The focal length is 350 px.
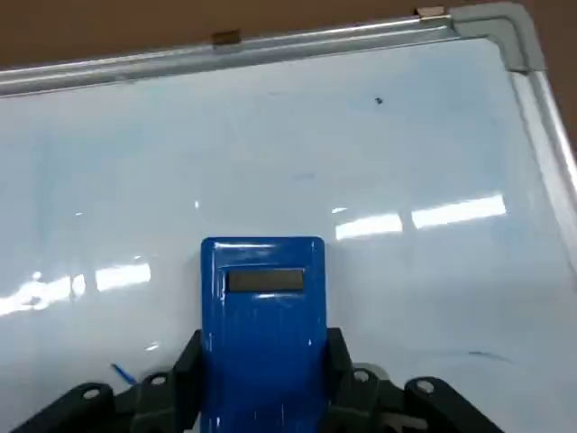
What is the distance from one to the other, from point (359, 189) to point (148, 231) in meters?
0.111

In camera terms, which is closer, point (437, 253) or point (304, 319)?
point (304, 319)

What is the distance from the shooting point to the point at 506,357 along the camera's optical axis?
0.516ft

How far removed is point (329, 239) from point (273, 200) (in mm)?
36

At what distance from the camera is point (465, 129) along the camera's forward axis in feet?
0.604

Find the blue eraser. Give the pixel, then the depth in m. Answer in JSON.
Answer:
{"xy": [262, 324], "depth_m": 0.129}

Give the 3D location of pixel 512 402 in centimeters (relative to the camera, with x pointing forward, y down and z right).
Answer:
(15.3, 8.2, 9.8)

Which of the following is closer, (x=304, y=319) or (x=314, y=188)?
(x=304, y=319)

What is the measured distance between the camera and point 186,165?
0.622ft

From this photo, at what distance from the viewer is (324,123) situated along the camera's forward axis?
0.189m

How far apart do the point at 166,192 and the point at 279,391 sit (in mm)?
116

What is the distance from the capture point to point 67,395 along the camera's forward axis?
0.100 meters

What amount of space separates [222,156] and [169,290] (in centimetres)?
7.6

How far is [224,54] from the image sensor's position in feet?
0.677

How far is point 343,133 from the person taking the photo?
0.187 meters

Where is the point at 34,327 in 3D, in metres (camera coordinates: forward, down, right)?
(0.170, 0.054, -0.125)

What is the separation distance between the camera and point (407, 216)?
17.4 centimetres
